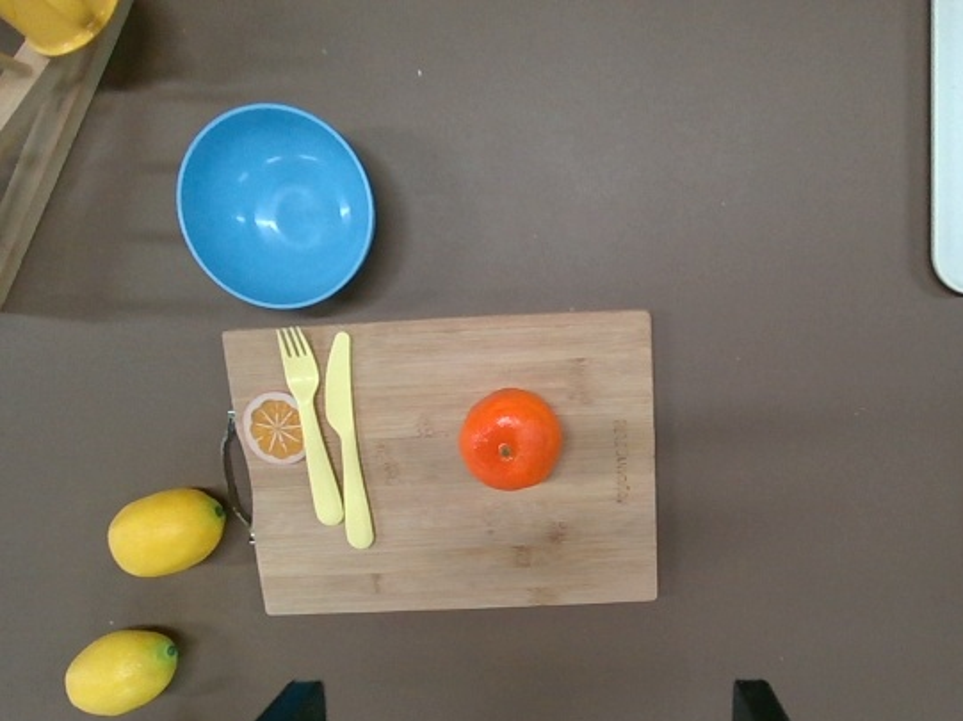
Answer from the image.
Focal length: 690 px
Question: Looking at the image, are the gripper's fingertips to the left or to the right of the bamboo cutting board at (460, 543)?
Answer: right

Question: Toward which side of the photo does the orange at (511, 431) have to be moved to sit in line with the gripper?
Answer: right

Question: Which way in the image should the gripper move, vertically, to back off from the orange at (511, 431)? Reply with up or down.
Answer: down

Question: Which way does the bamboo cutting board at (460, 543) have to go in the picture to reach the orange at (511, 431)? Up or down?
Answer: up

